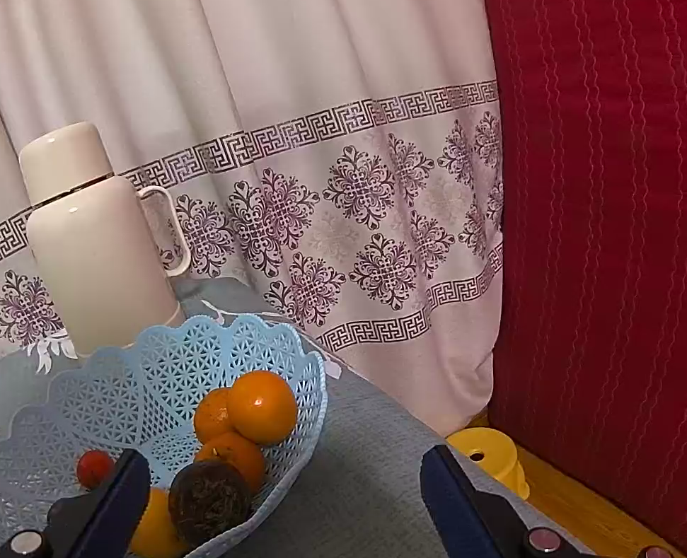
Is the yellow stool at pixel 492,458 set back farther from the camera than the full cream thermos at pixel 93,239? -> yes
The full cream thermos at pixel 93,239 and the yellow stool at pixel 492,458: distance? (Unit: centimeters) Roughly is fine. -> It comes to 93 centimetres.
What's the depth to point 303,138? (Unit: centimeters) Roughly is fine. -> I'd say 72 centimetres.
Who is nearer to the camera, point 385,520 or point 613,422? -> Point 385,520 is closer to the camera.
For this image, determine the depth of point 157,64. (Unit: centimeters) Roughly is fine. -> It's 56 centimetres away.
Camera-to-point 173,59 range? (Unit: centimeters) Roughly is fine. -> Somewhere near 54 centimetres.
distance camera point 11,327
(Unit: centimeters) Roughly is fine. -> The depth is 51 centimetres.
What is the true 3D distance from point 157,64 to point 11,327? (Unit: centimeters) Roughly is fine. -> That's roughly 46 centimetres.
